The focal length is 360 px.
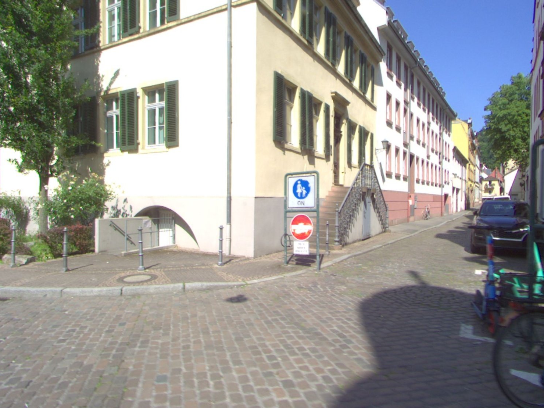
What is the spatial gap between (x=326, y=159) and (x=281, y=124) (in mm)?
3743

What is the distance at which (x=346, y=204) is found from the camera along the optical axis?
12.6 meters

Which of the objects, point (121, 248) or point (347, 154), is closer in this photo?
point (121, 248)

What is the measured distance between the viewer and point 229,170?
9544 millimetres

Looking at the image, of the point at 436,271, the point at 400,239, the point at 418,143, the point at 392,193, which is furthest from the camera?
the point at 418,143

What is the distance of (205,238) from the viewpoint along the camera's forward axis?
10.1 meters

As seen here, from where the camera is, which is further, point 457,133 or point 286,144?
point 457,133

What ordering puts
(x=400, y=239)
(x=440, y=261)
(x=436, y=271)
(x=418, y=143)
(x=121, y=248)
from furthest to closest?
(x=418, y=143) → (x=400, y=239) → (x=121, y=248) → (x=440, y=261) → (x=436, y=271)

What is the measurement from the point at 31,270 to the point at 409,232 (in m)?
16.0

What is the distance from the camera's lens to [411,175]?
27245 mm

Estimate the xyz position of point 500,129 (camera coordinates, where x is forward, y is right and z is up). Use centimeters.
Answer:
(4608, 2970, 936)

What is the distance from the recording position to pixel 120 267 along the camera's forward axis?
26.3 feet

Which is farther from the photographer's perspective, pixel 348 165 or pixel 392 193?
pixel 392 193

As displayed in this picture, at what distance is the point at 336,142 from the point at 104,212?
29.9ft

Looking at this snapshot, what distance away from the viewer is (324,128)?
43.3 ft

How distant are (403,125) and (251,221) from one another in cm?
1846

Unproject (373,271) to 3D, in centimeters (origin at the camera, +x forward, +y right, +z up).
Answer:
(821, 233, -147)

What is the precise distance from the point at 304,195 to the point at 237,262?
7.18ft

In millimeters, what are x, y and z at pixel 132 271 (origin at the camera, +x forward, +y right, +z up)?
(7536, -2872, -1343)

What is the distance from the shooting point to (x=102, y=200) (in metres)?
10.8

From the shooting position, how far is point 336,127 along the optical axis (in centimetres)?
1533

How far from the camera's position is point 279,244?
10.4 m

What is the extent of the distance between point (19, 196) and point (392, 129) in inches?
781
